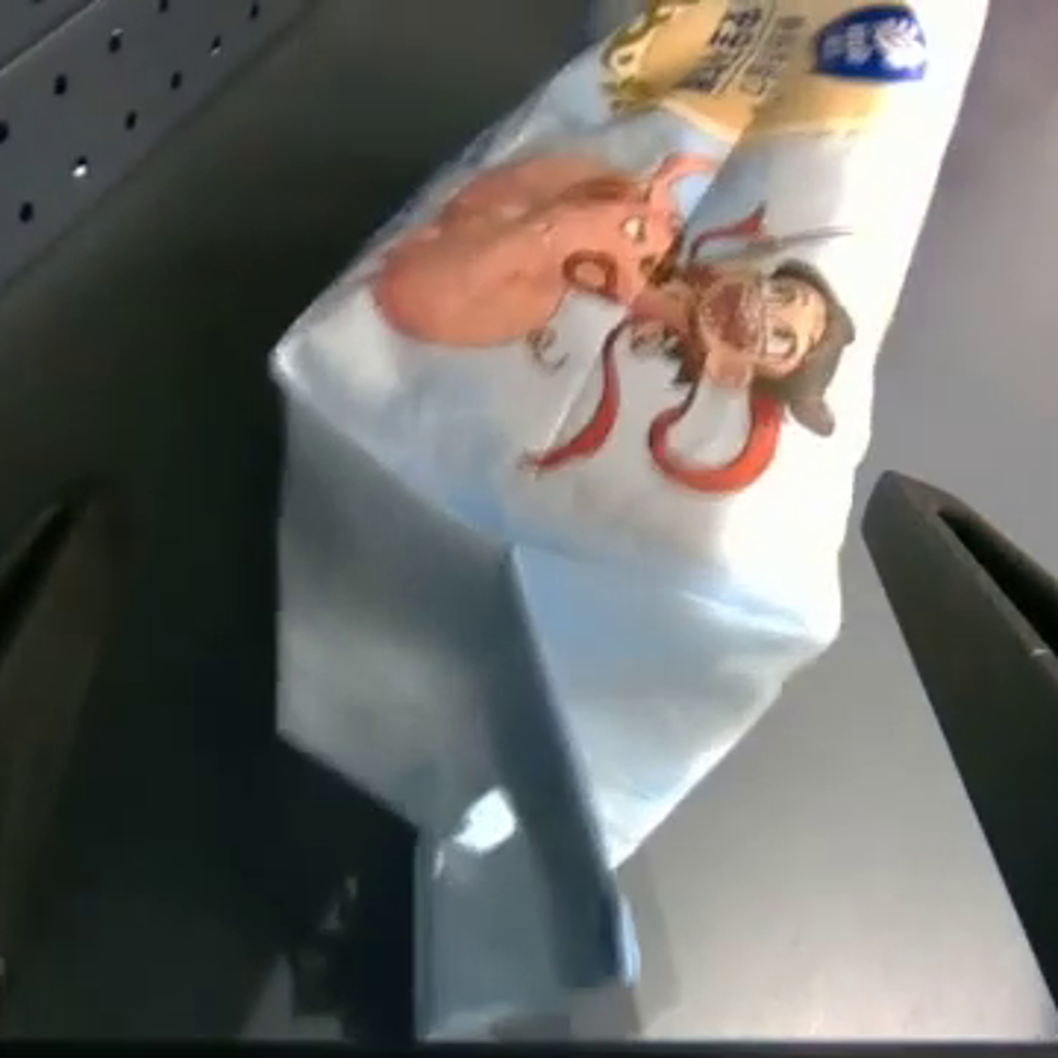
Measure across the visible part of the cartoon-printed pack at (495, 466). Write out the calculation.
Real span ≈ 6.7 cm
Endpoints: (287, 416), (839, 549)
Apparent span = √((839 - 287)² + (549 - 416)²) = 568 px
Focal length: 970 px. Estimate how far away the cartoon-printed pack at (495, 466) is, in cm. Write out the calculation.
Depth = focal length · real span / apparent span = 970 · 6.7 / 568 = 11.4 cm
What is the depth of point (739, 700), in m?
0.11
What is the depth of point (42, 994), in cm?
17.4
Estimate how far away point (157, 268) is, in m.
0.28
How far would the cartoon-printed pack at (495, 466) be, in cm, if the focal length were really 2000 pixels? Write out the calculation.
Depth = focal length · real span / apparent span = 2000 · 6.7 / 568 = 23.6 cm
